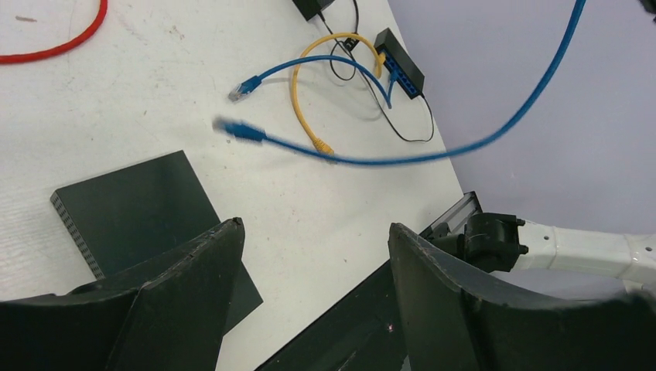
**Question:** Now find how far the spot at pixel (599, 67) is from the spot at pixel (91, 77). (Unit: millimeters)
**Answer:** 802 millimeters

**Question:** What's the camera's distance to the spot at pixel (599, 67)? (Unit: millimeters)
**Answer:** 621 millimeters

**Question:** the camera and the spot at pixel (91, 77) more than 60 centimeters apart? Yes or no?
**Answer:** no

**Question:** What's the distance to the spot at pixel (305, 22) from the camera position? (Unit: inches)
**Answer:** 20.7 inches

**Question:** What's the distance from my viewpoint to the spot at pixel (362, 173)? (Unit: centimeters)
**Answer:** 52.5 centimeters

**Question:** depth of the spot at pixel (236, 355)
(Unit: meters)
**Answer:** 0.308 meters

